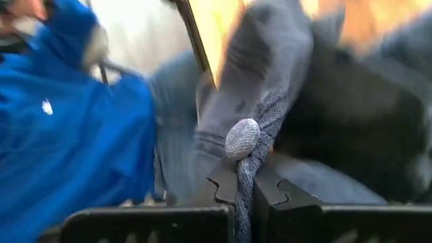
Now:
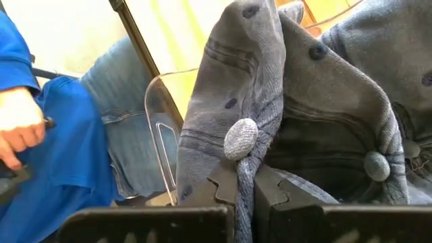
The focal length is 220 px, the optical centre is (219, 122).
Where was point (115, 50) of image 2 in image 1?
[177, 61]
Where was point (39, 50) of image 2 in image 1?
[117, 56]
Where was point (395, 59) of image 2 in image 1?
out of view
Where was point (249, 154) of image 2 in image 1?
moved
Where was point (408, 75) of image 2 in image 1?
out of view
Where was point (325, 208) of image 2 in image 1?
on the gripper
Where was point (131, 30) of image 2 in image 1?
[198, 43]
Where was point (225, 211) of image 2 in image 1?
on the gripper
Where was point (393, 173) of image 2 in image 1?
out of view
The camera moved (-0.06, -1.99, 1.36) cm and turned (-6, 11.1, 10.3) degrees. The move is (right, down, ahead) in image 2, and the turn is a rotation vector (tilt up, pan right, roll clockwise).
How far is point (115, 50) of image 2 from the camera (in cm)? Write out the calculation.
In image 1: (177, 61)
Lens distortion: small
With the camera's turn undone = (177, 61) rotated by (6, -11.1, -10.3) degrees = (115, 44)
Shift in y = 44 - 50 = -6 px, too small to triangulate
Depth by eye ≈ 54.9 cm
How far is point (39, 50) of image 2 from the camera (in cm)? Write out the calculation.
In image 1: (117, 56)
Lens distortion: small
With the camera's turn undone = (117, 56) rotated by (6, -11.1, -10.3) degrees = (39, 47)
Shift in y = 47 - 50 = -3 px, too small to triangulate
Depth by eye ≈ 171.1 cm
